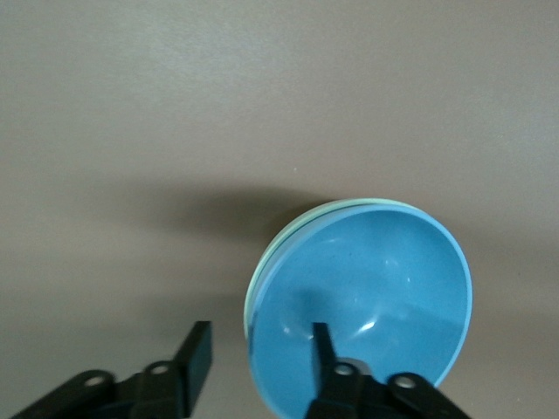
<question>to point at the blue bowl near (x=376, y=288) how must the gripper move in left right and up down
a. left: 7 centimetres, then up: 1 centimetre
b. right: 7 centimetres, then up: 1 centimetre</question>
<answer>b.</answer>
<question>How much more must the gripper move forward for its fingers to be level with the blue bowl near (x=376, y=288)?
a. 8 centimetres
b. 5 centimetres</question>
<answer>b.</answer>
